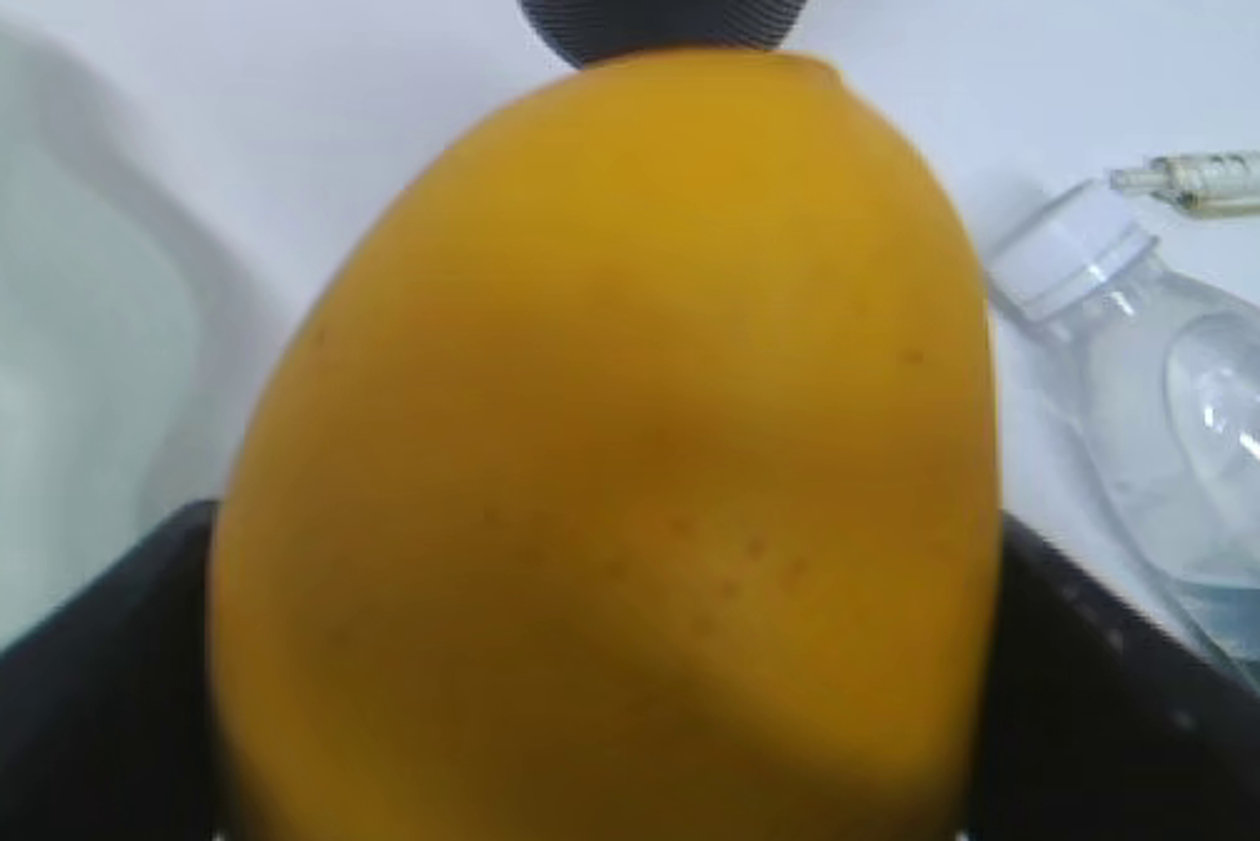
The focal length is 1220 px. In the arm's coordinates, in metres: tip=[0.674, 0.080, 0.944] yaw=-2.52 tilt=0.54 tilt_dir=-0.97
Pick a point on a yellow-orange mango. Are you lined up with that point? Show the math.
Yellow-orange mango: pixel (615, 510)
Where the gripper would land: (587, 588)
Gap right in the picture ≈ 0.001 m
Gap up in the picture ≈ 0.008 m
Picture right, in the arm's axes = (cos(yaw), sin(yaw)) = (cos(-2.52), sin(-2.52)) = (-0.813, -0.582)
Picture up, in the arm's axes = (-sin(yaw), cos(yaw)) = (0.582, -0.813)
Move = gap right × picture right + gap up × picture up = 0.001 × (-0.813, -0.582) + 0.008 × (0.582, -0.813) = (0.004, -0.007) m
New position = tip + move = (0.674, 0.080) + (0.004, -0.007) = (0.678, 0.073) m
Length of the move = √(0.004² + (-0.007)²) = 0.008 m
Lined up (within 0.02 m)? 0.008 < 0.02, so yes
